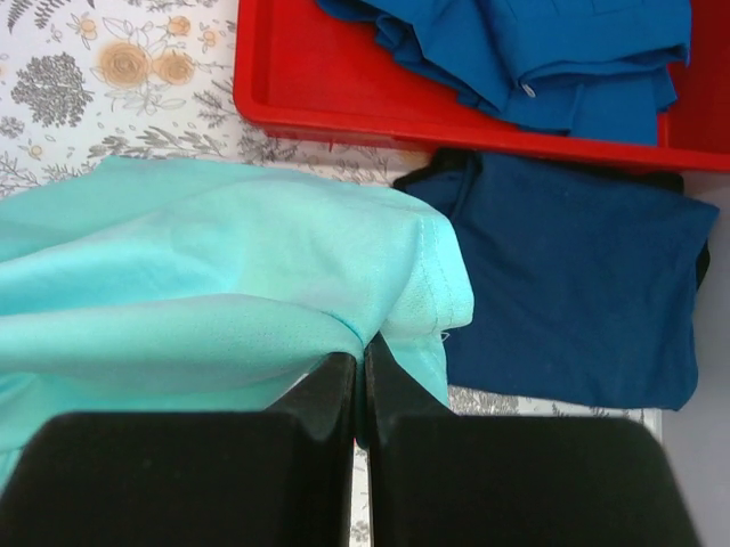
Query: Along the viewing direction, how far away is the point at (615, 64)?
Result: 392 mm.
Query: Along the viewing direction, how far away is the point at (138, 22)?
Result: 379 mm.
Query: Along the viewing direction, how far away is the point at (478, 480)?
Result: 31 mm.
Query: Along the viewing direction, how far away is the point at (6, 139)?
Result: 356 mm.
Query: Along the viewing direction, how far away is the point at (593, 209)?
Result: 389 mm.
Query: Along the viewing direction, how far away is the point at (434, 408)?
Result: 82 mm.
Query: Please tell me the depth of the point at (477, 136) as seen from the camera.
Result: 342 mm.
Query: how far is it the point at (138, 22) to the point at (615, 64)
Result: 417 mm.
